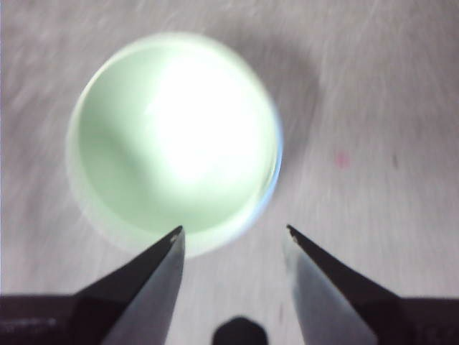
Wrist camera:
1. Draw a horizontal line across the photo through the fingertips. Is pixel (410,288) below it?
Yes
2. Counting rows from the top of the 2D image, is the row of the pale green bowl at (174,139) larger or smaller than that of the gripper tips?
Smaller
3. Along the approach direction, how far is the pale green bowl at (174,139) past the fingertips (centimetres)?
15 centimetres
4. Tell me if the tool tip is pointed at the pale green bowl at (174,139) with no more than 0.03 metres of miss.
No
